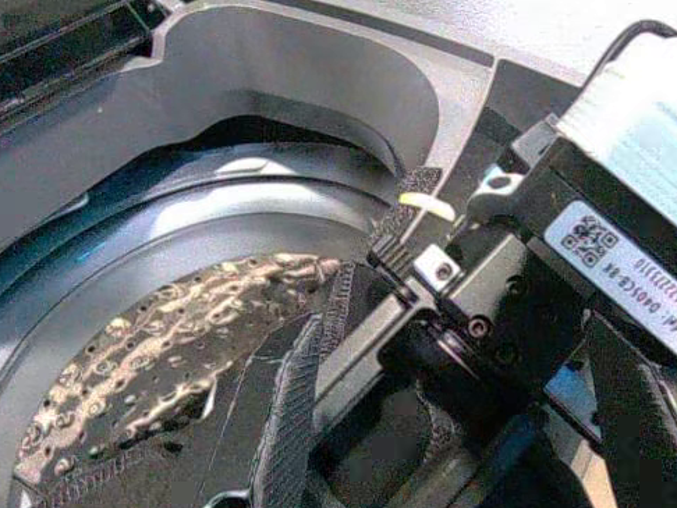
In this image, which is closer: the spot at column 2, row 447 or the spot at column 601, row 386?
Answer: spot at column 601, row 386
Report the depth value at the spot at column 158, row 43. In cm, please. Number only.
Answer: 40.6
What distance is the spot at column 676, row 67 from the camera at (cm)? Number only.
Answer: 8.0
How far are the spot at column 158, row 43 and the spot at column 172, row 292 from each other (cm)? Number only.
Answer: 24.0
Estimate depth: the spot at column 172, row 292. In cm, please. Number only.
Answer: 55.2
How far is the spot at column 247, row 169 away from the spot at column 601, row 386 (cm)? Number only.
Answer: 43.5
